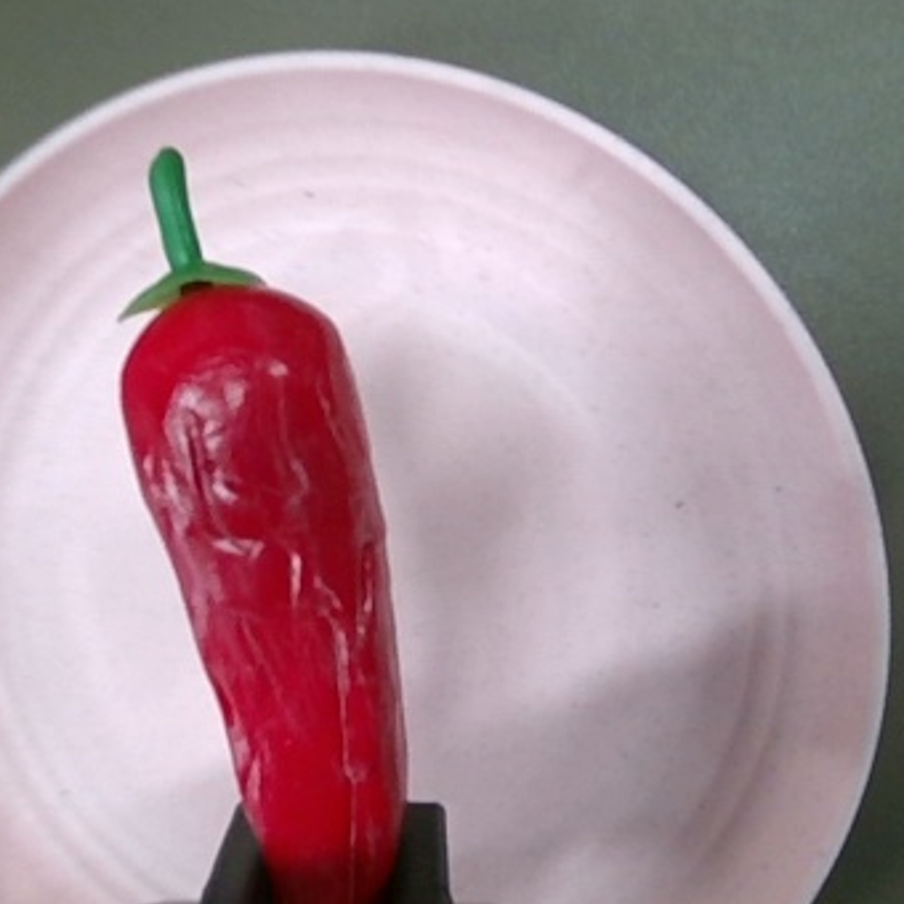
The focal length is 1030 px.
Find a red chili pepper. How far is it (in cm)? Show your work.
Position in the image: (248, 437)
Edge pixels: (195, 636), (388, 600)
Size in pixels = √((388 - 195)² + (636 - 600)²) = 196 px
True size ≈ 2.6 cm
Depth = focal length × true size / size in pixels = 1030 × 2.6 / 196 = 13.7 cm
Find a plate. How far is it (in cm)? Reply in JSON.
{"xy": [639, 543], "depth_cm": 18.9}
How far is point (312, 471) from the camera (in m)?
0.130
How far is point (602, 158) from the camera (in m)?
0.167
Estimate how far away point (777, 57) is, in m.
0.183
